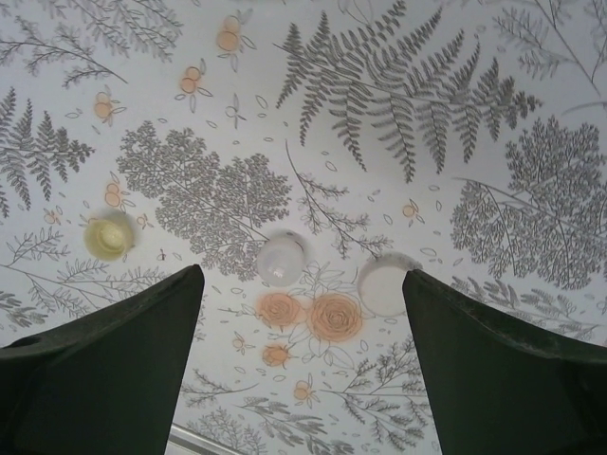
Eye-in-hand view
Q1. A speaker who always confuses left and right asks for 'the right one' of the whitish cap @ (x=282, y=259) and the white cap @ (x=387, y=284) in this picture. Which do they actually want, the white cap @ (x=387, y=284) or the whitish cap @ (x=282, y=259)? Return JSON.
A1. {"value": "the whitish cap"}

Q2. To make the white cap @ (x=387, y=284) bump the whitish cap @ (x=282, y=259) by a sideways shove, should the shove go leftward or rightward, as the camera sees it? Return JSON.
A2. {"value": "leftward"}

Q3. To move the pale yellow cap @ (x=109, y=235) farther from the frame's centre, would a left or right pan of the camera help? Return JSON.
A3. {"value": "right"}

